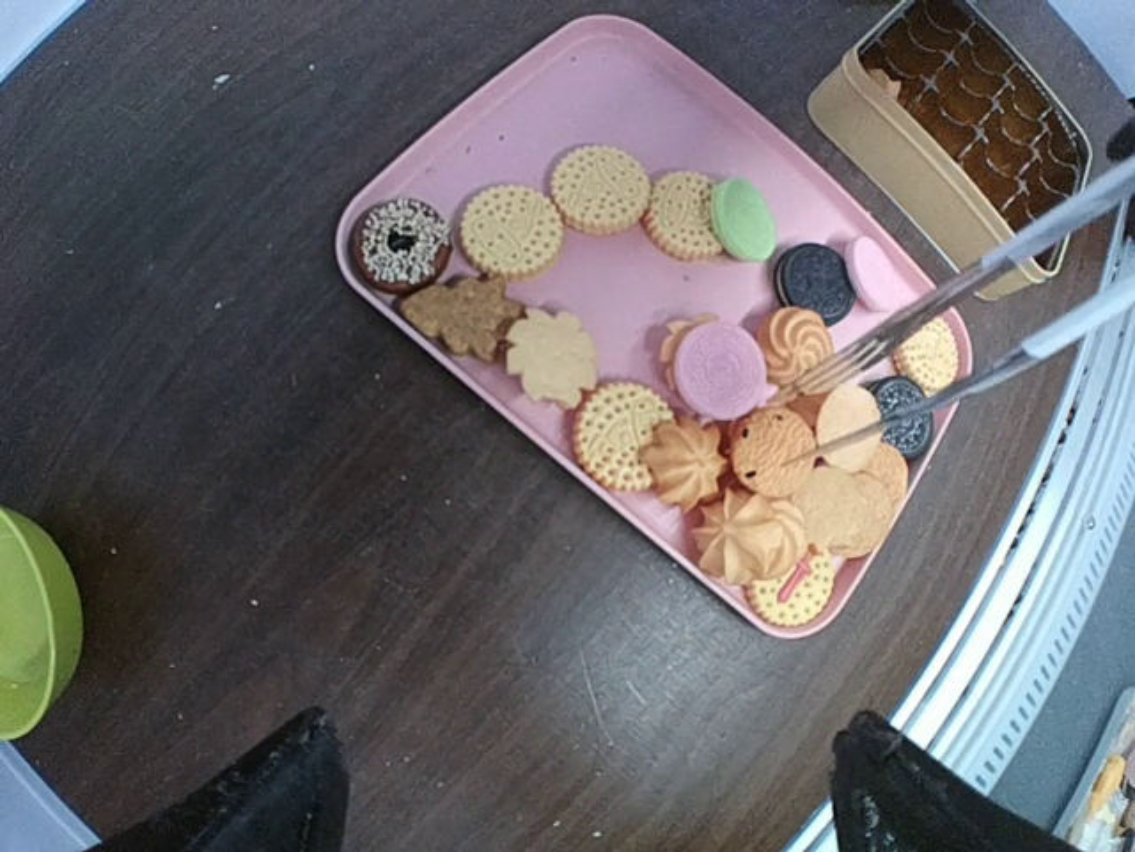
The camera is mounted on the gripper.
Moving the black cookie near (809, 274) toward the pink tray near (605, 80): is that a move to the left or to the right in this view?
left

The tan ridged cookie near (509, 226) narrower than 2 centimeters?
no

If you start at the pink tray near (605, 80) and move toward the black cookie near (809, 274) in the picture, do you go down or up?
down

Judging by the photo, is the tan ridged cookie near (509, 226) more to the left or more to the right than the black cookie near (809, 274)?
left

